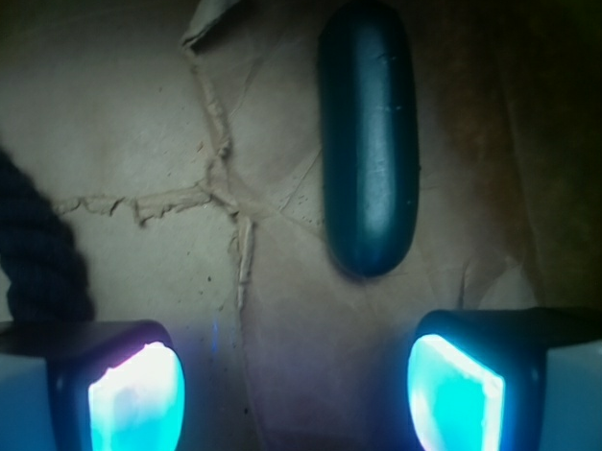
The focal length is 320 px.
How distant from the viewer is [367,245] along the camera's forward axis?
3.25 inches

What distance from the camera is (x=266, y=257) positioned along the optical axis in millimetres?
92

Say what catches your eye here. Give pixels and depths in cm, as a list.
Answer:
- pickle [368,138]: 8.2 cm

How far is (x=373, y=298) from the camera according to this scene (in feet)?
0.31

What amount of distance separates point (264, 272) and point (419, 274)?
0.154ft

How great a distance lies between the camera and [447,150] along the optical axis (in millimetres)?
98

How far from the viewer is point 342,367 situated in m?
0.09

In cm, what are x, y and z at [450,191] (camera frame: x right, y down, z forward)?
(4.6, -1.1, 9.9)

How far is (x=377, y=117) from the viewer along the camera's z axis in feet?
0.27

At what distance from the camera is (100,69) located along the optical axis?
0.09m

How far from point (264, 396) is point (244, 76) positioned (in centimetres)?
9.5

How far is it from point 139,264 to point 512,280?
0.12 m

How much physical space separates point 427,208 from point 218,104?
7.1 centimetres

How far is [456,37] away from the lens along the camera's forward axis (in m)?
0.10

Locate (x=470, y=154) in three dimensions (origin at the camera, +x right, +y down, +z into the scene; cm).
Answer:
(5.3, -2.2, 9.9)
